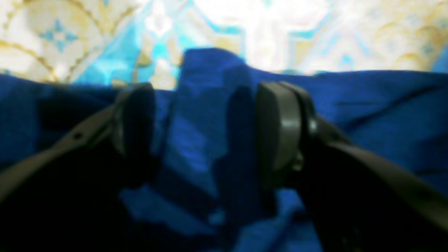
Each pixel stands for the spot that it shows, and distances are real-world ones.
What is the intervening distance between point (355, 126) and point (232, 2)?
0.10 m

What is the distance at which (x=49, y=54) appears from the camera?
10.1 centimetres

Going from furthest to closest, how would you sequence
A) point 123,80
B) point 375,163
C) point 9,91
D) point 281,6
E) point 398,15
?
1. point 398,15
2. point 281,6
3. point 123,80
4. point 9,91
5. point 375,163

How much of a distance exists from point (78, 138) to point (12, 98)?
40 mm

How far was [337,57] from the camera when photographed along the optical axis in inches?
6.38

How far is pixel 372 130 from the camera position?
0.515 ft

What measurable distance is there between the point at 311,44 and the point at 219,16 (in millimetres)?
61

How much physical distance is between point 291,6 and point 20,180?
0.15 m

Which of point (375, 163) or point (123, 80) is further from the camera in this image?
point (123, 80)

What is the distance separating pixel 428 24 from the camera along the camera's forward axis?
19.1cm

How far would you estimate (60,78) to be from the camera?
0.10 metres

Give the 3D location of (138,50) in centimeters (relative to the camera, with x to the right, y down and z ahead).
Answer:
(-4.1, -3.6, 11.5)

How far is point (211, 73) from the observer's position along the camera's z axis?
0.387 feet

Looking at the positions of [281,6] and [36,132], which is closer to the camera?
[36,132]

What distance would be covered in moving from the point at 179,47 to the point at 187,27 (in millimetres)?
11

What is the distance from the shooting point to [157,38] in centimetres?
11.8

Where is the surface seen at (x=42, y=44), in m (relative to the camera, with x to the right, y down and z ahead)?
(-0.077, -0.034, 0.100)

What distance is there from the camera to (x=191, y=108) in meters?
0.11

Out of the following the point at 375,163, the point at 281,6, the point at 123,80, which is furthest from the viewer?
the point at 281,6

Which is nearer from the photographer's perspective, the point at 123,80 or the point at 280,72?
the point at 123,80

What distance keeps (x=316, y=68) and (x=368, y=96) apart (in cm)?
3.5

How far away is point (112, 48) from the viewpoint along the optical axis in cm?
11.1

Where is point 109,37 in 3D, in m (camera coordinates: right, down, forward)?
(-0.052, -0.040, 0.109)
